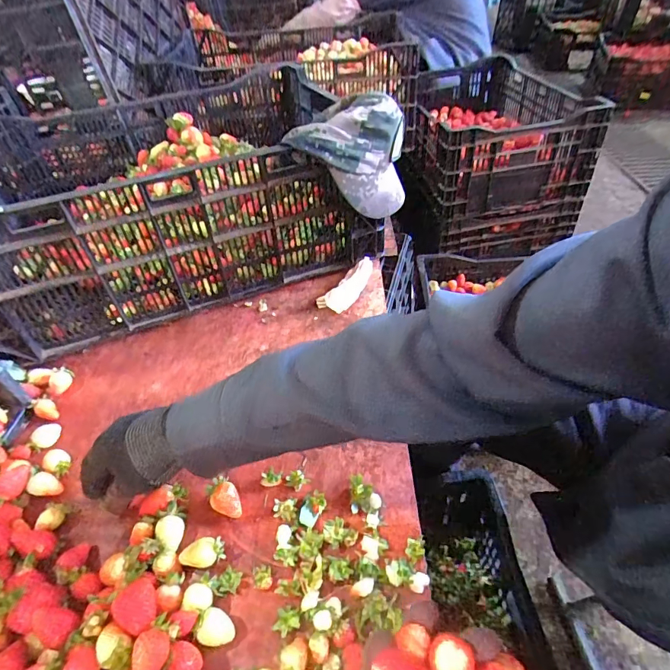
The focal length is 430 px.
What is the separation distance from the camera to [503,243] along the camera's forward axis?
1159 millimetres

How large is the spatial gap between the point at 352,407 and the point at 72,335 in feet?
1.488

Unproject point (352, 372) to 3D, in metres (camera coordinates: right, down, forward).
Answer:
(0.013, 0.029, 0.327)

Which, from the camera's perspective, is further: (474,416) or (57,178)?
(57,178)

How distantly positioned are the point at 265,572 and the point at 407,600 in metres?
0.123

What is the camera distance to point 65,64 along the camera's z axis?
0.803 m

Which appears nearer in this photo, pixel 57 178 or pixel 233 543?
pixel 233 543

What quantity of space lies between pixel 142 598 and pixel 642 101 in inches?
94.69

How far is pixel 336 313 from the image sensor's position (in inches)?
24.33

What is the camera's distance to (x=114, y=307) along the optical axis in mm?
584

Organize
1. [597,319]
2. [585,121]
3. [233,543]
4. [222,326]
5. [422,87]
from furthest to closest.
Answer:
[422,87] > [585,121] > [222,326] > [233,543] > [597,319]

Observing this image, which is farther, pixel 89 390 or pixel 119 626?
pixel 89 390

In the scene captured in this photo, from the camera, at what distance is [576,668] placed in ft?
2.031

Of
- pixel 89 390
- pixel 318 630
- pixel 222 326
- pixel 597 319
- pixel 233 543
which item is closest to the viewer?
pixel 597 319

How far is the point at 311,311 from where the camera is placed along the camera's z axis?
2.038 feet

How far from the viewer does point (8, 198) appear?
769 mm

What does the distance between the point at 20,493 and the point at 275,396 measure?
0.297 metres

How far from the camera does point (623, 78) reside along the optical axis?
1.904m

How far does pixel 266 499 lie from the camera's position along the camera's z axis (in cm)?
42.5

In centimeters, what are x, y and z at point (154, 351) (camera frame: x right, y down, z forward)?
(-24.7, 2.2, 58.6)

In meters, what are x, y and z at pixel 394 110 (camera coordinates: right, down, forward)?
(0.077, -0.291, 0.555)

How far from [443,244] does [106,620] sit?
102.6cm

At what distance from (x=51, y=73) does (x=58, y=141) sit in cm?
15.0
